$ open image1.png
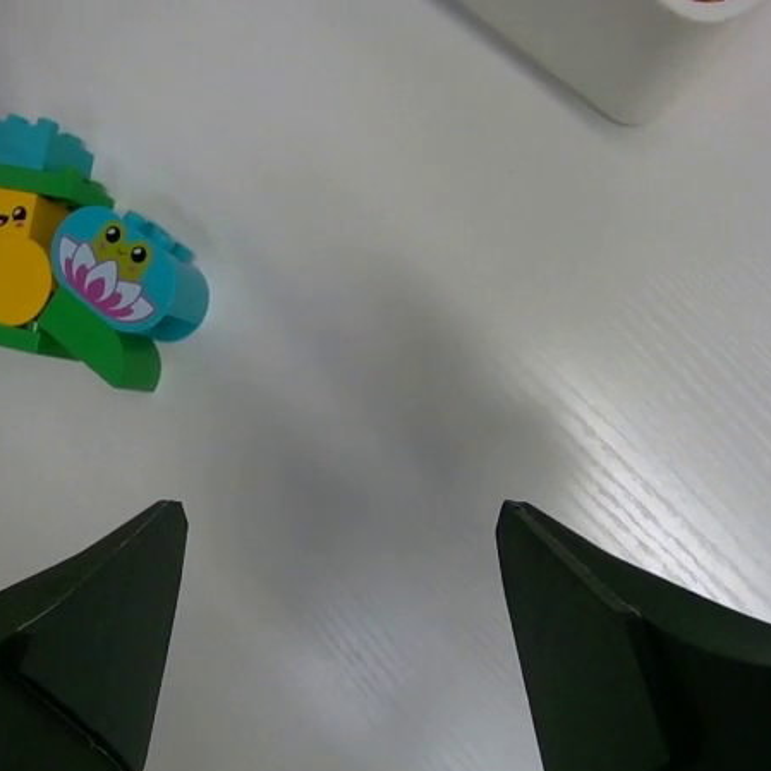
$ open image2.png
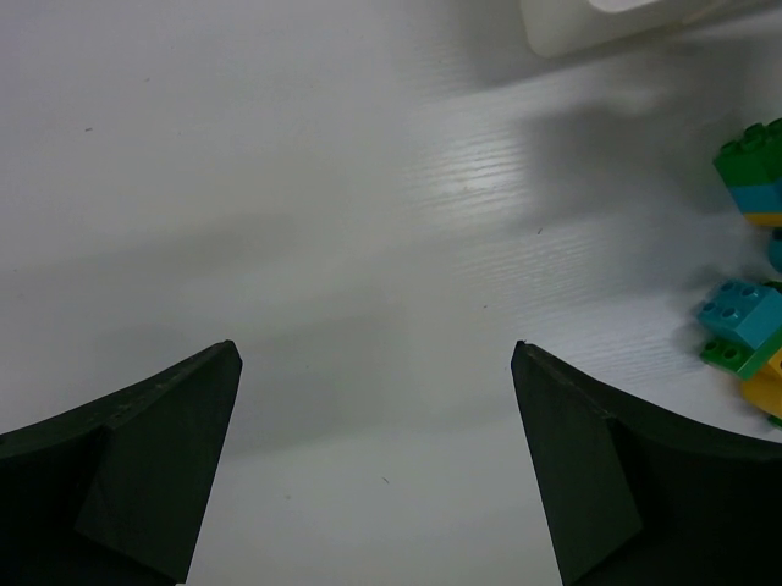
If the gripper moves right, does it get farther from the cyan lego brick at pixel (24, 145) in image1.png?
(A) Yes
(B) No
(A)
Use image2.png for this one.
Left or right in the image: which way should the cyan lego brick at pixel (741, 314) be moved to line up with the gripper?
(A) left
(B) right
(A)
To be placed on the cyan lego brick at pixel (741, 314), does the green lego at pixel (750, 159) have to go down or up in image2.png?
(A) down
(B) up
(A)
